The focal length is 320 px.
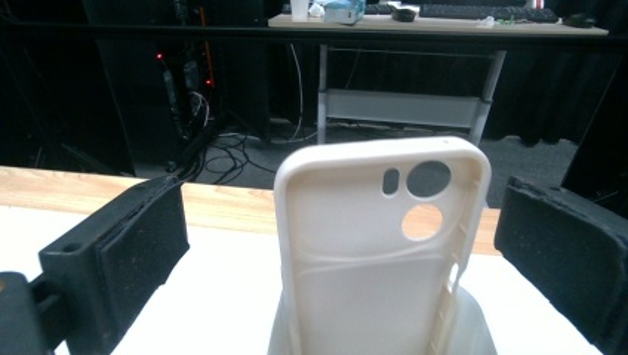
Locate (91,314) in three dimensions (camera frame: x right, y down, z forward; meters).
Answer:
(-0.042, 0.026, 0.061)

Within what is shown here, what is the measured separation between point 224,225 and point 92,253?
12.00 inches

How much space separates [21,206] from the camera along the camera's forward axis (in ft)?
1.278

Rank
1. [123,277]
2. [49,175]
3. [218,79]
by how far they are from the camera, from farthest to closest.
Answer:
[218,79] > [49,175] > [123,277]

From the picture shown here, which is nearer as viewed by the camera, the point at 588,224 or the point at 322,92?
the point at 588,224

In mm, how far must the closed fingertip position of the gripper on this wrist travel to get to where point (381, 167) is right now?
26

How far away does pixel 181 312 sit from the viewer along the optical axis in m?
0.254

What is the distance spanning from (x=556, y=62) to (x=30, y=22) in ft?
7.538

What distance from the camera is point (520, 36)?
33.31 inches

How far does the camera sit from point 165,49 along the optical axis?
5.337 ft

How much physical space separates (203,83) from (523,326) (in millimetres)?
1956

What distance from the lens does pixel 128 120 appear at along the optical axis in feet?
4.350

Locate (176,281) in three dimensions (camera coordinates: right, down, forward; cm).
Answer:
(-11.8, 9.1, 27.9)

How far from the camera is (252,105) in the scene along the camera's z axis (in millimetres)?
1734

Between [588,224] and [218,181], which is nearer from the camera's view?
[588,224]

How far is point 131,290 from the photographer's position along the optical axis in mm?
69

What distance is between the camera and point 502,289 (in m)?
0.270

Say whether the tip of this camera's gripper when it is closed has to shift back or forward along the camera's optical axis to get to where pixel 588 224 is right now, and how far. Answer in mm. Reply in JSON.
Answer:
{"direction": "back", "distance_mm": 43}

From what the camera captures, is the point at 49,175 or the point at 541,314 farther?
the point at 49,175

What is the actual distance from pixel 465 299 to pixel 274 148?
175.2 cm

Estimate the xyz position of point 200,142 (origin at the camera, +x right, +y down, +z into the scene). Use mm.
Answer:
(-619, -192, 1775)

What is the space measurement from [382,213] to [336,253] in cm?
2.8

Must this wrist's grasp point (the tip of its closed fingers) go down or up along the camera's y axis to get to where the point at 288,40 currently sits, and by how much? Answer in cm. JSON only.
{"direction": "up", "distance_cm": 41.2}

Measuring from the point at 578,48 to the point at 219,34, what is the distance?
3.184 feet

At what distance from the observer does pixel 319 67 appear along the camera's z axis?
5.355ft

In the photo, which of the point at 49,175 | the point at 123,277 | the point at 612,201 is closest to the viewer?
the point at 123,277

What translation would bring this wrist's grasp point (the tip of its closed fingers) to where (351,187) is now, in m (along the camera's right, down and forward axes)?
(0.007, -0.003, 0.020)
